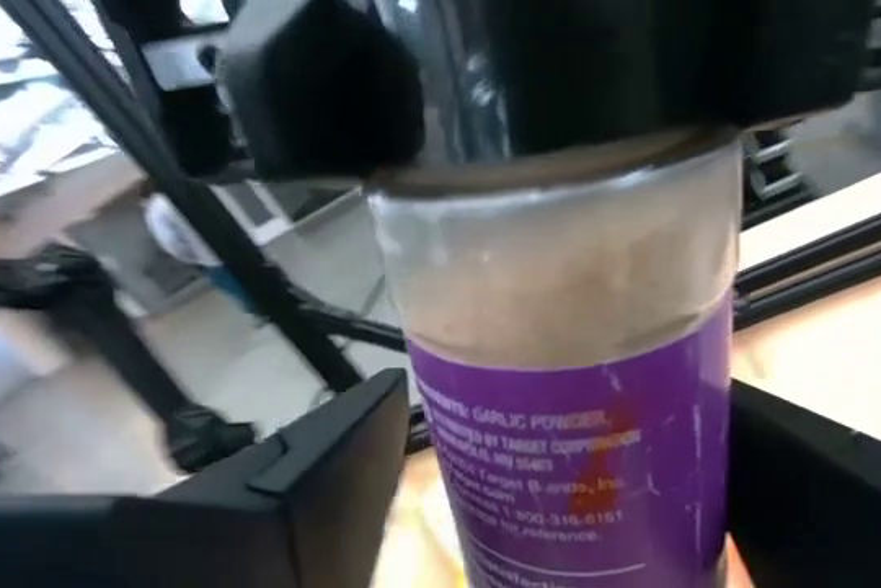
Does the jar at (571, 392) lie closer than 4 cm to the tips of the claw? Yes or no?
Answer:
no
